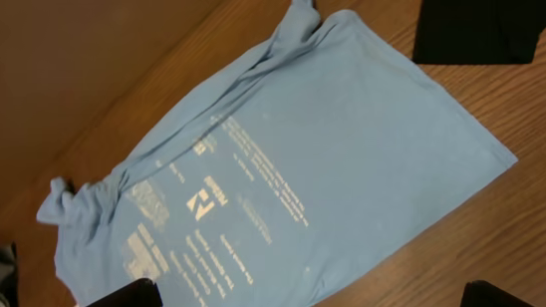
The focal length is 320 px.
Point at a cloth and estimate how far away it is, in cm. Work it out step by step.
Pixel: (318, 153)
Edges: (192, 91), (340, 289)
Apparent size = √((340 - 192)² + (289 - 91)²) = 247 px
Physical size ≈ 39.5 cm
Distance from the camera = focal length × physical size / apparent size = 320 × 39.5 / 247 = 51.2 cm
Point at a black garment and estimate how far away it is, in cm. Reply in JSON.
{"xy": [473, 31], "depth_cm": 41.7}
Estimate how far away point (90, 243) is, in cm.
59.6
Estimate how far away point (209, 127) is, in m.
0.535
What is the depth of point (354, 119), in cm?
45.9
